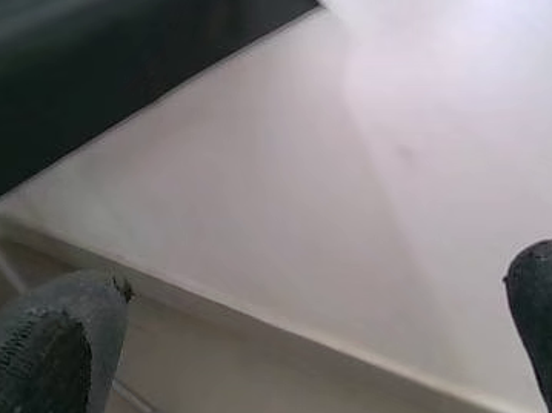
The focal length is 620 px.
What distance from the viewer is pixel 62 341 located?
76 millimetres

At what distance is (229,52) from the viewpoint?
0.627m

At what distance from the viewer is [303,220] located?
87.0 centimetres

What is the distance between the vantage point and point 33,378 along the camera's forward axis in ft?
0.226

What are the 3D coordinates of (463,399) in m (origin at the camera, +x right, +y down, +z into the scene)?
(0.270, 0.280, 0.901)

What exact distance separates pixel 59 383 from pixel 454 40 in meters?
0.600

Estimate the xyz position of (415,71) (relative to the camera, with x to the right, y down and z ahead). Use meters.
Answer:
(0.145, -0.140, 0.650)

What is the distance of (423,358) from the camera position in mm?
897

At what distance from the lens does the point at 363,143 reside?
2.434 feet

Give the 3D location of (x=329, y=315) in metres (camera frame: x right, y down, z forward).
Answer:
(0.082, 0.168, 0.959)

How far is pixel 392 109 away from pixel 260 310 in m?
0.478

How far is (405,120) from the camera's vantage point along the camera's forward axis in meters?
0.692

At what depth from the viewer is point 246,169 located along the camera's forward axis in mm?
871

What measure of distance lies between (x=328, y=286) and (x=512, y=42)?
45.8 cm

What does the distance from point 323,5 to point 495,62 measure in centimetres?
18.8

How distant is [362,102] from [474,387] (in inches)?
17.62

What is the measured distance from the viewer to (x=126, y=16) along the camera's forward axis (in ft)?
1.693
